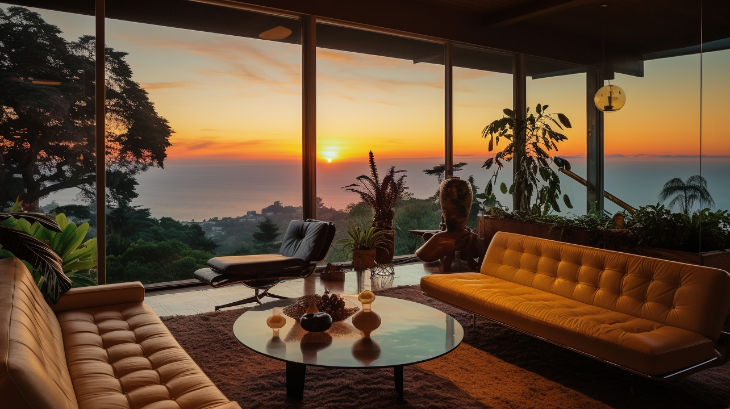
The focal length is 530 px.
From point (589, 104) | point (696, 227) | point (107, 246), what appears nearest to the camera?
point (696, 227)

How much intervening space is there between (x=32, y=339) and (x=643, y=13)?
19.4 ft

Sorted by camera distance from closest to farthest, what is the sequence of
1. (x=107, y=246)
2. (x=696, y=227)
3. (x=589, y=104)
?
(x=696, y=227) → (x=107, y=246) → (x=589, y=104)

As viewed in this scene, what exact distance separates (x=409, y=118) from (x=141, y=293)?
4698 mm

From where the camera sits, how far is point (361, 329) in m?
2.89

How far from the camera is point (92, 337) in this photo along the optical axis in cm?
263

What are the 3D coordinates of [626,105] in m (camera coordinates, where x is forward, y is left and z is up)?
(5.49, -2.72, 1.03)

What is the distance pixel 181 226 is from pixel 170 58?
1745 millimetres

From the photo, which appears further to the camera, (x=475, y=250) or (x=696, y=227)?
(x=475, y=250)

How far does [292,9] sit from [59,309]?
4189 mm

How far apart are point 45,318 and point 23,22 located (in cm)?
360

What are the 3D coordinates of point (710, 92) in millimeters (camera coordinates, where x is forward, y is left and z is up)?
(4314, -2820, 909)

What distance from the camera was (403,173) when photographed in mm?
7090

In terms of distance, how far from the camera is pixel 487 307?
354 centimetres

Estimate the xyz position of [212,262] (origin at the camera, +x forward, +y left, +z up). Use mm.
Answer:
(4671, 1353, -517)

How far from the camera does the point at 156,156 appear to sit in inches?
215

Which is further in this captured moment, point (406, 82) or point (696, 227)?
point (406, 82)

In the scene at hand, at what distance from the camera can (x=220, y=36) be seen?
228 inches

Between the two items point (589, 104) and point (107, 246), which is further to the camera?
point (589, 104)

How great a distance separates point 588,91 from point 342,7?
10.3ft

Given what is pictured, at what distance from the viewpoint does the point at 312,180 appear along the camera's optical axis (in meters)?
6.34

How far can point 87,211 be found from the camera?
504 centimetres

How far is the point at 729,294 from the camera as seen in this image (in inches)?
113
